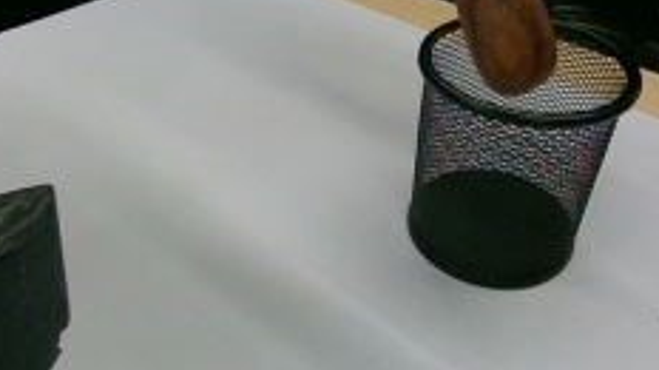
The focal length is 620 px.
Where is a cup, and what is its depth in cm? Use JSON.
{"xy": [512, 146], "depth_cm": 23.6}
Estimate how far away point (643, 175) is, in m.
0.349
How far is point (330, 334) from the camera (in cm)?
26.8
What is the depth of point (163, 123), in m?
0.394
